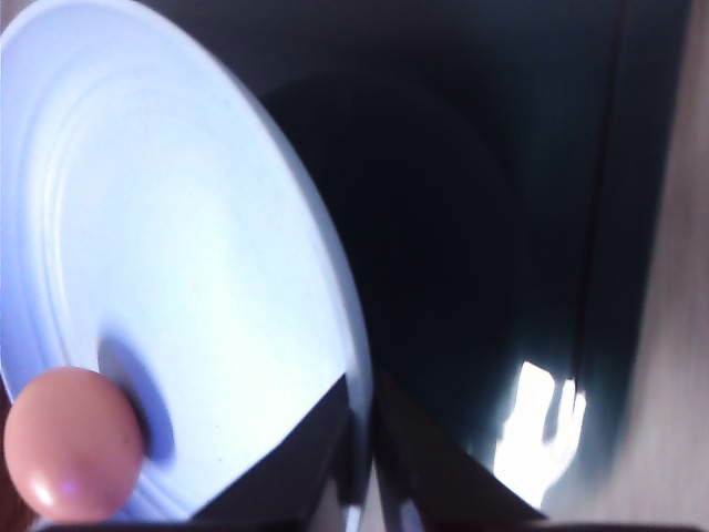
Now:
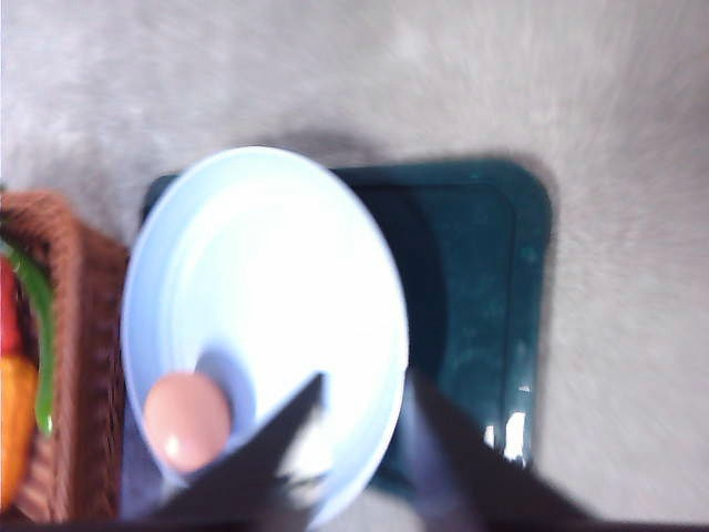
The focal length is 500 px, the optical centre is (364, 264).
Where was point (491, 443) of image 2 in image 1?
on the gripper
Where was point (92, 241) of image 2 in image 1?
out of view
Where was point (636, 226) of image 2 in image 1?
out of view
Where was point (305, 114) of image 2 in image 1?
out of view
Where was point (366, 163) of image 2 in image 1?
out of view
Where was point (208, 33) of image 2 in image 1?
out of view
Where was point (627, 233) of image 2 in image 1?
out of view
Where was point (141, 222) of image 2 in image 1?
hidden
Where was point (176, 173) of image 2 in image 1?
out of view
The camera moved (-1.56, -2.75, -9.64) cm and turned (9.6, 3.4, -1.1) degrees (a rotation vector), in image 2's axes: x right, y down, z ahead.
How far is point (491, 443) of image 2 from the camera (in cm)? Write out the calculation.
In image 1: it moves with the camera, so can't triangulate
Depth by eye ≈ 8.7 cm
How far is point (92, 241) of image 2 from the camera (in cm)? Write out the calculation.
In image 1: out of view, so can't triangulate
Depth by eye ≈ 32.1 cm
